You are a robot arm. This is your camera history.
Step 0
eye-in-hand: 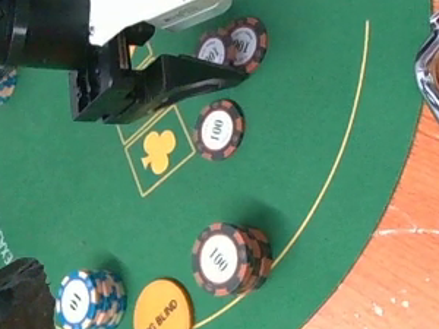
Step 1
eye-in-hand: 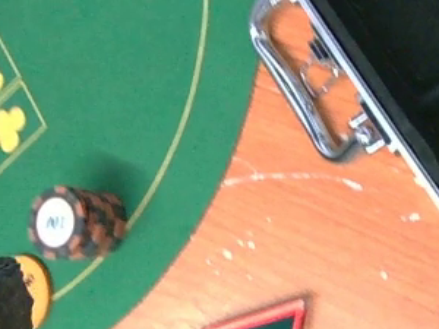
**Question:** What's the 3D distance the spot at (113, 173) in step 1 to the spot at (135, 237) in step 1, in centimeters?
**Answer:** About 4.3 centimetres

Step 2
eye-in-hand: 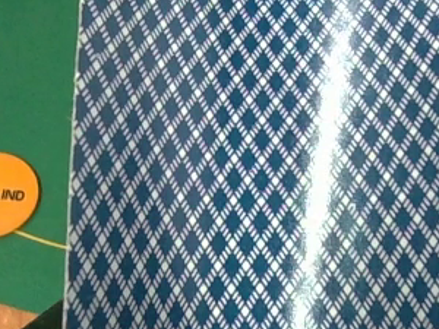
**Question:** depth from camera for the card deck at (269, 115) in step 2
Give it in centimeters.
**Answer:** About 8.0 centimetres

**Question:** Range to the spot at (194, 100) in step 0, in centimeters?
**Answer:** About 39.8 centimetres

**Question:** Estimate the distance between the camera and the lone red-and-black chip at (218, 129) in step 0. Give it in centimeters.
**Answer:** About 37.6 centimetres

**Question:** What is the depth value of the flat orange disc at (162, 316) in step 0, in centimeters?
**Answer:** About 38.4 centimetres

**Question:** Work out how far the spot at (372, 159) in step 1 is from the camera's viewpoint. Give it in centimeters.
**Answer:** About 29.1 centimetres

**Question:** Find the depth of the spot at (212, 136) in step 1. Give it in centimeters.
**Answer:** About 33.5 centimetres

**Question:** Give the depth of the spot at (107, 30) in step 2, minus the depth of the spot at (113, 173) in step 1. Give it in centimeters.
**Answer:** -29.0 centimetres

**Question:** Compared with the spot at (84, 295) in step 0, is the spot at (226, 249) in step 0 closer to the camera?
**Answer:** Yes

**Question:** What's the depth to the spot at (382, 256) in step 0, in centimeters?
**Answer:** About 30.0 centimetres

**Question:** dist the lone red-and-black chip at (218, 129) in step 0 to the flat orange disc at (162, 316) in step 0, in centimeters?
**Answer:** About 12.4 centimetres

